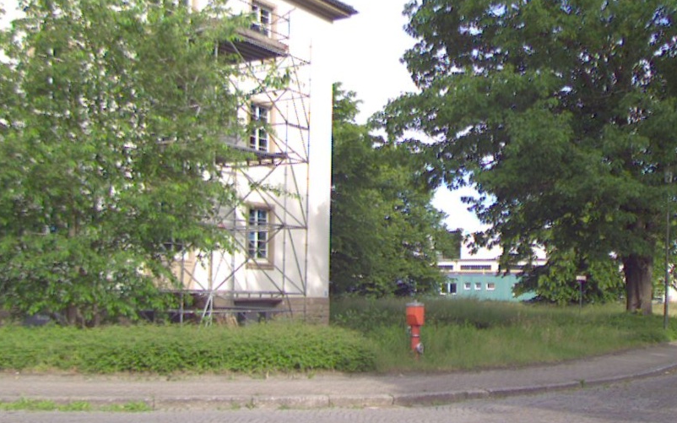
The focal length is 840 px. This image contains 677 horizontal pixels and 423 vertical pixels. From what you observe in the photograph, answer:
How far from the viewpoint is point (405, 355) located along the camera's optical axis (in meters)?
15.5

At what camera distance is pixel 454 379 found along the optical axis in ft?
45.7

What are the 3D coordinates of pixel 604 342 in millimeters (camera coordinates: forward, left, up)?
(20107, -6538, -3075)

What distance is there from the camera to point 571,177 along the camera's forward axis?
80.5 feet

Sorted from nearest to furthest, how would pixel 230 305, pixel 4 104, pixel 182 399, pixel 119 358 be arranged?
1. pixel 182 399
2. pixel 119 358
3. pixel 4 104
4. pixel 230 305

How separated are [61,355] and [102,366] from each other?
787 millimetres

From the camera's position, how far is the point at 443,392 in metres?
12.7

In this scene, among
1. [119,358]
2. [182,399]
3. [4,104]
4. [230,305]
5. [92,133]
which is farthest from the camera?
[230,305]

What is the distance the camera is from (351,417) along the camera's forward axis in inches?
412

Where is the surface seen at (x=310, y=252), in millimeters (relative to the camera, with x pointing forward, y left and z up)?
(31867, 1043, -1498)

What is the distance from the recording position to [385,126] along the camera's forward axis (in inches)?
1115

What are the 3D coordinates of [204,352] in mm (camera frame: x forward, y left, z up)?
(13631, 2171, -2216)

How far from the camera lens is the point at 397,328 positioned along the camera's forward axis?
56.7 ft

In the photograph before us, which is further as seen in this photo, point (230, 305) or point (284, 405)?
point (230, 305)

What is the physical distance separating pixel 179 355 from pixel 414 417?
4716mm

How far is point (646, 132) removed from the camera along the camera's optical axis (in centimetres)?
2420

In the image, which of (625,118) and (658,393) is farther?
(625,118)

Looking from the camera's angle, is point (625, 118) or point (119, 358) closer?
point (119, 358)

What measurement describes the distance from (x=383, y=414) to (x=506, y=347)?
6.81m

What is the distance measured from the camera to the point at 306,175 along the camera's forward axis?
105 ft

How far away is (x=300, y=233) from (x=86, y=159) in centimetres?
1490

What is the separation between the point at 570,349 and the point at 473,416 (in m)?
8.80

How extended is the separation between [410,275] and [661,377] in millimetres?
47758
